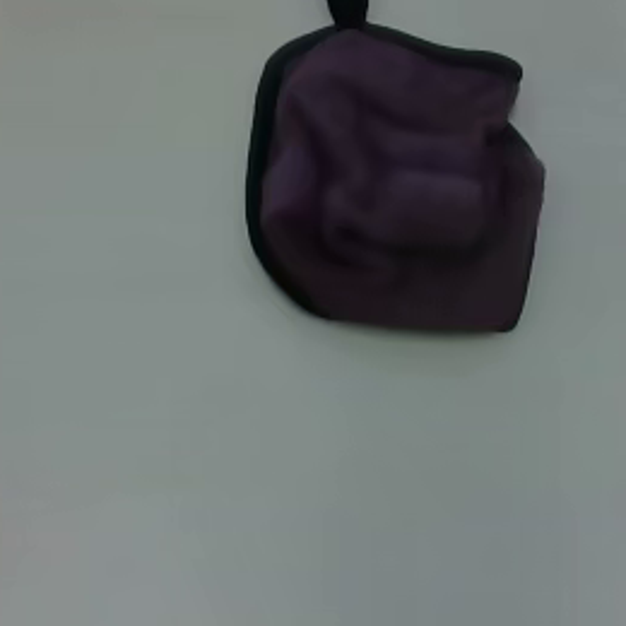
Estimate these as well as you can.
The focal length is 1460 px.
The span of the rag from edge to edge is 0.12 m.
The estimated depth of the rag from the camera is 0.55 m.
